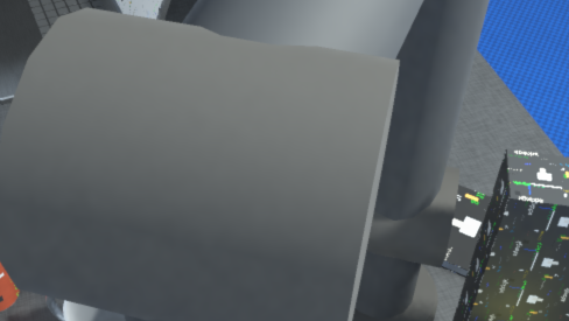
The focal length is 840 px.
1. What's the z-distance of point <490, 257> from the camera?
The camera is 0.740 m from point <490, 257>.
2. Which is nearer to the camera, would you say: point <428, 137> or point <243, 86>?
The closer one is point <243, 86>.
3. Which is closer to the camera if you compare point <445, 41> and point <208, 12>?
Closer: point <208, 12>
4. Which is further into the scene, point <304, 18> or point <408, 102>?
Looks like point <408, 102>.
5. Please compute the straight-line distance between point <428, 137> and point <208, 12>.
Estimated: 0.448 m.
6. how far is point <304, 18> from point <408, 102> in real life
Just about 0.410 m.
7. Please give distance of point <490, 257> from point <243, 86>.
About 0.541 m, straight-line.
